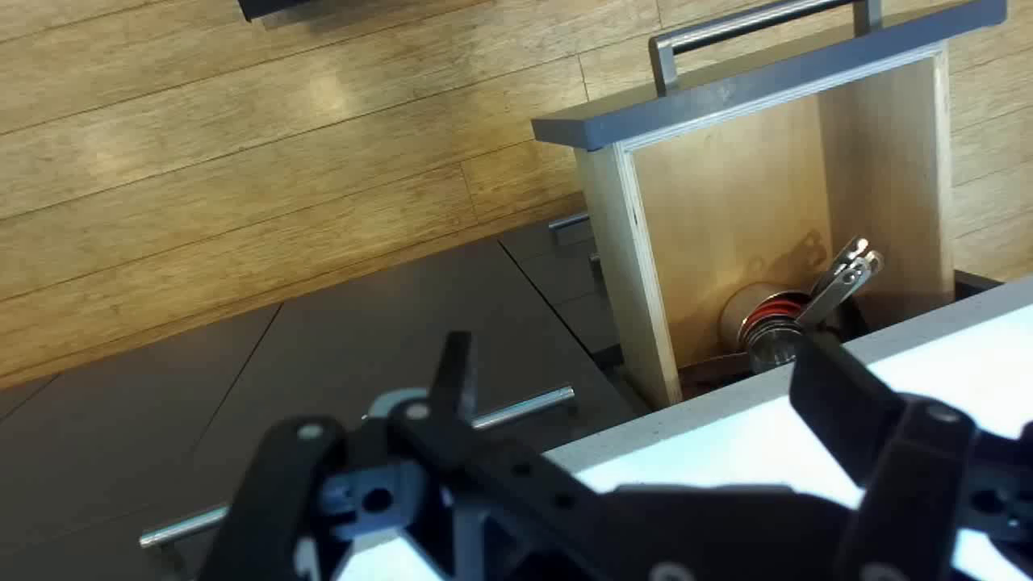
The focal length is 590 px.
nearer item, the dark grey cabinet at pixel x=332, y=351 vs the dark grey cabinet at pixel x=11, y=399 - The dark grey cabinet at pixel x=332, y=351.
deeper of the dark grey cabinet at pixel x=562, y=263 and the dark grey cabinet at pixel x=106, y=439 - The dark grey cabinet at pixel x=562, y=263.
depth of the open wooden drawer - 52.3 cm.
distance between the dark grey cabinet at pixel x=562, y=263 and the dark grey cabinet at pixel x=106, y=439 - 62.5 cm.
